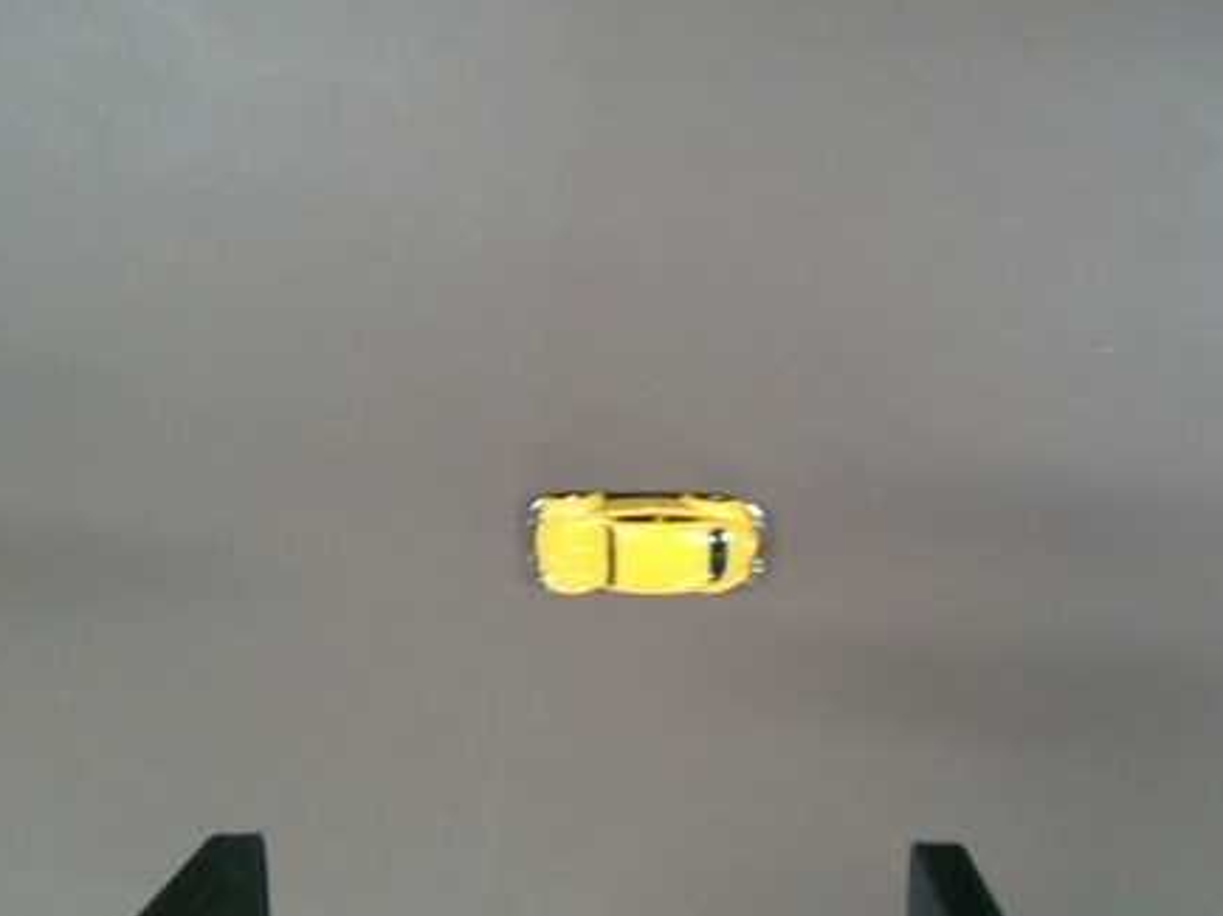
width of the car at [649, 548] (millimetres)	48
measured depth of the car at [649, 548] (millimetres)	499
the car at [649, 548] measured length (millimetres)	110
